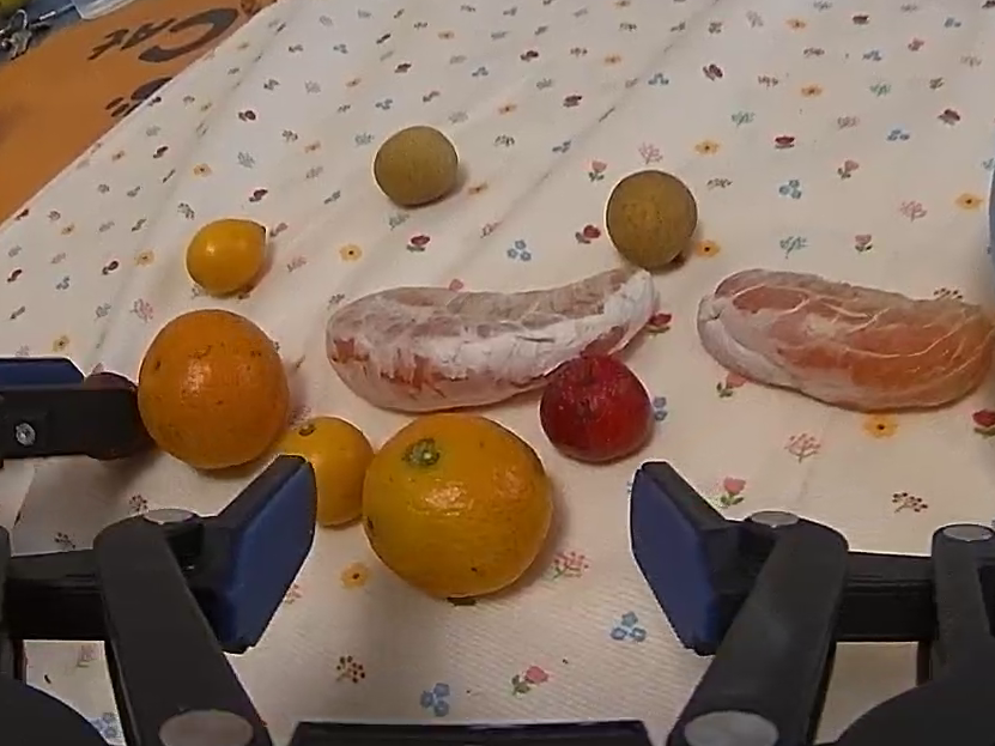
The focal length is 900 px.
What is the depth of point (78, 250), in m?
0.341
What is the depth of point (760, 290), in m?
0.201
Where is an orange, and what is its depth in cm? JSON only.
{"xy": [216, 399], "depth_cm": 21.7}
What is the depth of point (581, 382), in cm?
19.7
